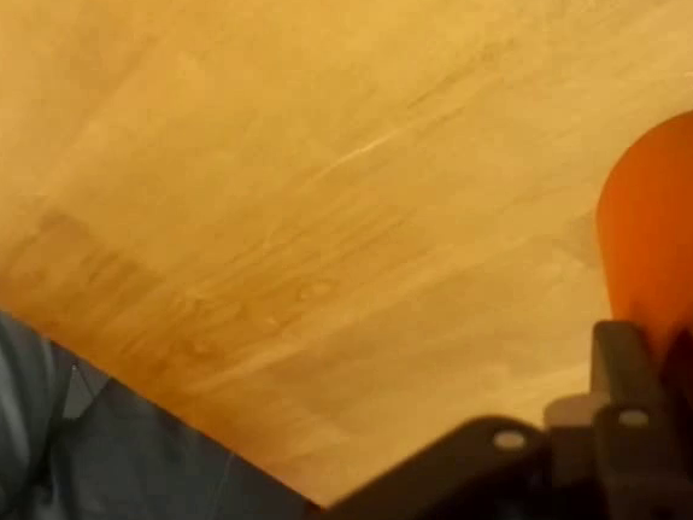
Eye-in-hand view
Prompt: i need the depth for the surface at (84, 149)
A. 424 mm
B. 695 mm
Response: A.

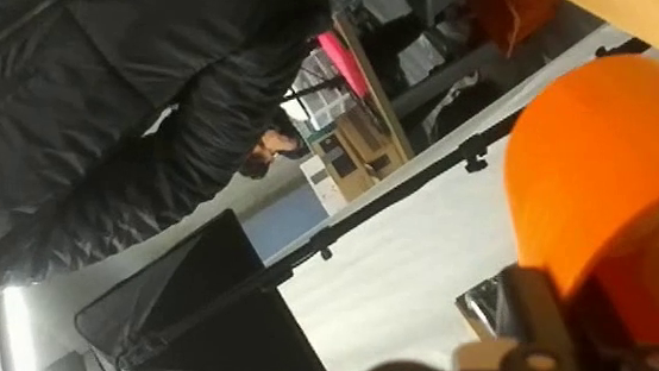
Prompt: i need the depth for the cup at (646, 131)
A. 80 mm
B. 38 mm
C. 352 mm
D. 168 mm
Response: D.

